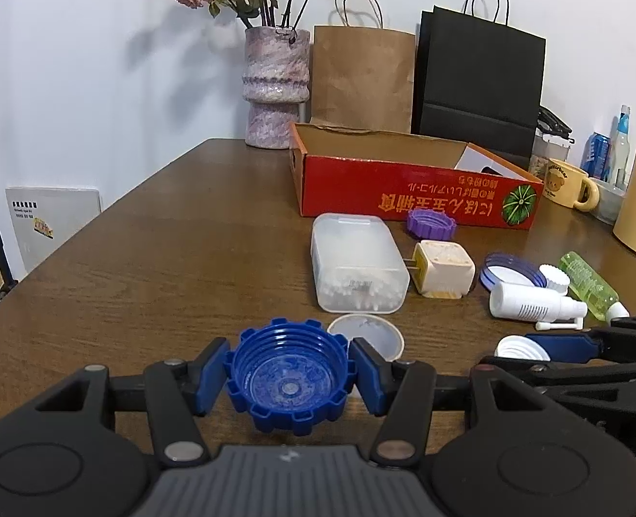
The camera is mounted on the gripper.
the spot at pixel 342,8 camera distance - 0.632 m.
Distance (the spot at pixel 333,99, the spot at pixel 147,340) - 0.617 m.
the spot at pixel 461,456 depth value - 0.055 m.
